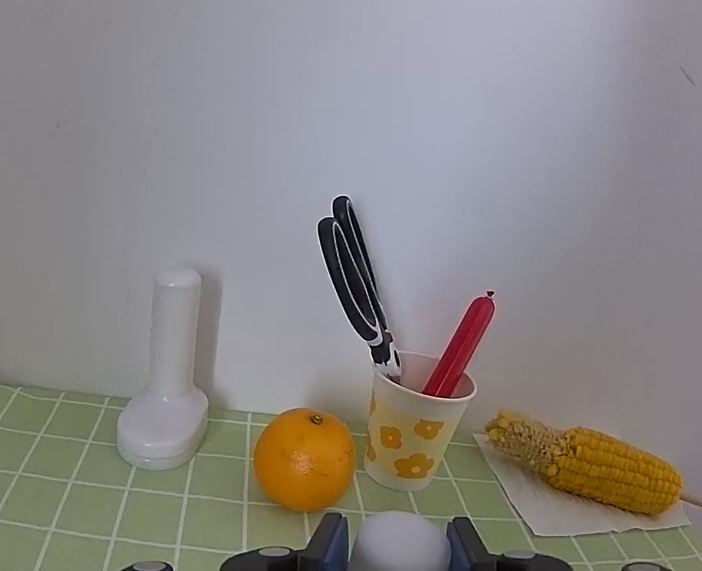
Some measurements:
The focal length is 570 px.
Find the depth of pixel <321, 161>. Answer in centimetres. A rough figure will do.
about 38 cm

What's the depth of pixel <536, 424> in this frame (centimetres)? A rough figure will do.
about 41 cm

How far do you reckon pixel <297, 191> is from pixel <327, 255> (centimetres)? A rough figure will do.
about 9 cm

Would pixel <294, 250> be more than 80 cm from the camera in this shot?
no

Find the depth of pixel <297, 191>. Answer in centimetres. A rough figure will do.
about 38 cm

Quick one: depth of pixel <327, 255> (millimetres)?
about 307 mm

